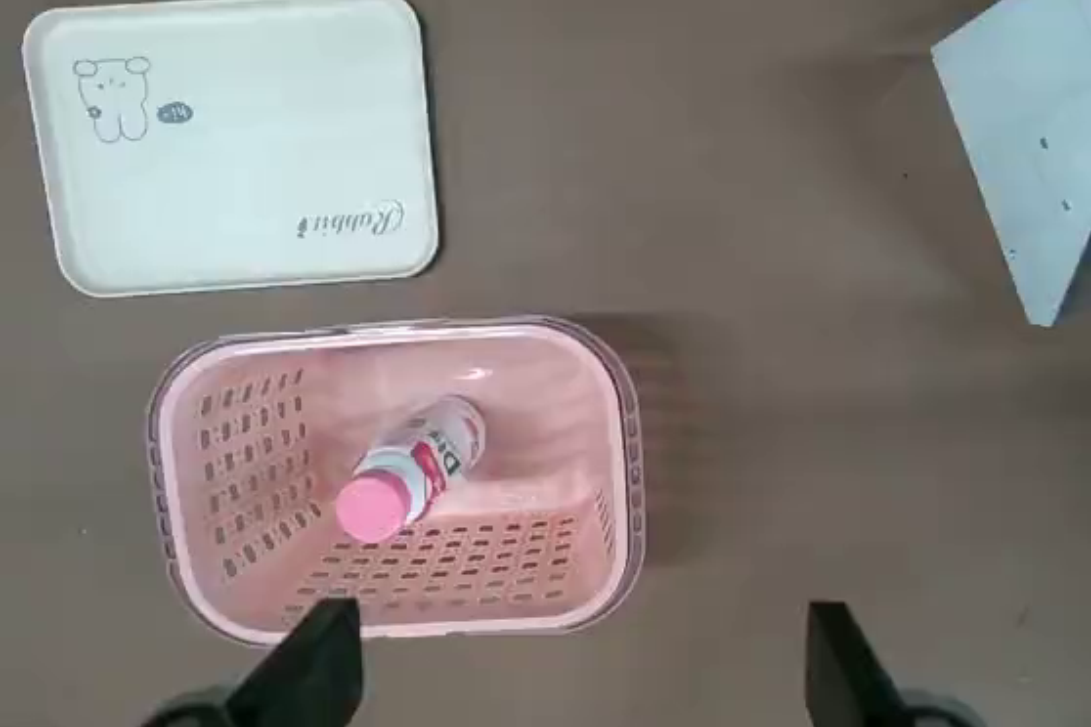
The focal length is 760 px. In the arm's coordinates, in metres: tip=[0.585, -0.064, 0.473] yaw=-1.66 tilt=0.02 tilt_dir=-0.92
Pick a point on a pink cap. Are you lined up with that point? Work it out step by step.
Pink cap: at (372, 507)
Where the gripper would land: (616, 395)
Error right in the picture: about -0.139 m
Error up in the picture: about -0.061 m
Picture right, in the arm's axes = (cos(yaw), sin(yaw)) = (cos(-1.66), sin(-1.66)) = (-0.089, -0.996)
Picture up, in the arm's axes = (-sin(yaw), cos(yaw)) = (0.996, -0.089)
Move = error right * picture right + error up * picture up = -0.139 * (-0.089, -0.996) + (-0.061) * (0.996, -0.089) = (-0.048, 0.144) m
New position = tip + move = (0.585, -0.064) + (-0.048, 0.144) = (0.537, 0.080) m
Length of the move = sqrt((-0.048)^2 + 0.144^2) = 0.152 m
Lined up (within 0.02 m)? 0.152 >= 0.02, so no
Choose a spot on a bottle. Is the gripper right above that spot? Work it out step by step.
Bottle: at (427, 452)
Where the gripper would land: (616, 395)
Error right in the picture: about -0.122 m
Error up in the picture: about -0.041 m
Picture right, in the arm's axes = (cos(yaw), sin(yaw)) = (cos(-1.66), sin(-1.66)) = (-0.089, -0.996)
Picture up, in the arm's axes = (-sin(yaw), cos(yaw)) = (0.996, -0.089)
Move = error right * picture right + error up * picture up = -0.122 * (-0.089, -0.996) + (-0.041) * (0.996, -0.089) = (-0.030, 0.125) m
New position = tip + move = (0.585, -0.064) + (-0.030, 0.125) = (0.555, 0.061) m
Length of the move = sqrt((-0.030)^2 + 0.125^2) = 0.129 m
Lined up (within 0.02 m)? 0.129 >= 0.02, so no
